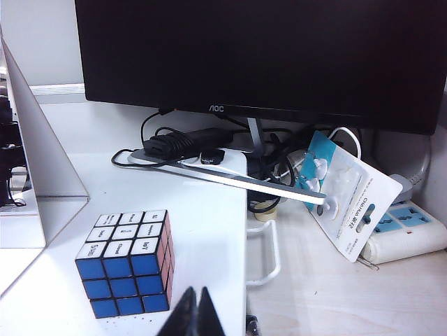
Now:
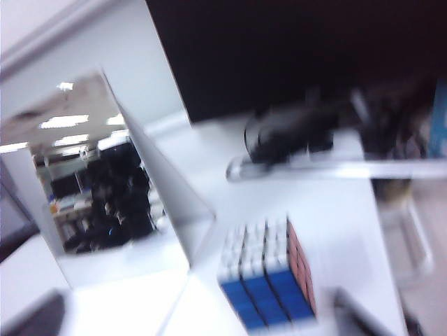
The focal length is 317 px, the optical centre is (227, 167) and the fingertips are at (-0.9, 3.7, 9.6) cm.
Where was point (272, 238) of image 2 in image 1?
[146, 229]
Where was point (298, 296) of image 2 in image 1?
[157, 284]
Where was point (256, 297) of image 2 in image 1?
[113, 282]
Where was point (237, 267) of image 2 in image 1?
[100, 253]
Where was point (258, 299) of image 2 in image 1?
[115, 283]
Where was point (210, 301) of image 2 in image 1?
[60, 284]
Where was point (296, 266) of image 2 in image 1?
[163, 255]
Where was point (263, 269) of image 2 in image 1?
[128, 256]
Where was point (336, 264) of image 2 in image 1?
[199, 260]
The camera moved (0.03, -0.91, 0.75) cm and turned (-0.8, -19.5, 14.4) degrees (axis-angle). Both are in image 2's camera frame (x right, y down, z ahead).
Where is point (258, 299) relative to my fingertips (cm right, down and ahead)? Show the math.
In image 1: (115, 283)
Lens distortion: small
Corrected for the turn = (115, 283) rotated by (0.8, 19.5, -14.4) degrees = (256, 283)
Disparity in y = 283 - 299 = -16 px
Pixels from centre = 283 - 167 = 116 px
Depth = (focal length * move down - pixels from centre * move ahead) / disparity = (317 * (-0.91) - 116 * 0.75) / (-16) = (-288.47 - 87) / (-16) = -375.47 / (-16) = 23.5 cm
Right of the camera = (x - centre x) * depth / focal length = (258 - 227) * 23.5 / 317 = 2.3 cm
Down from the camera = (y - centre y) * depth / focal length = (299 - 167) * 23.5 / 317 = 9.8 cm
From the fingertips = (right, down, depth) - fingertips = (2.3, 9.8, 23.5) - (-0.9, 3.7, 9.6) = (3.2, 6.1, 13.9) cm
Between the fingers? no
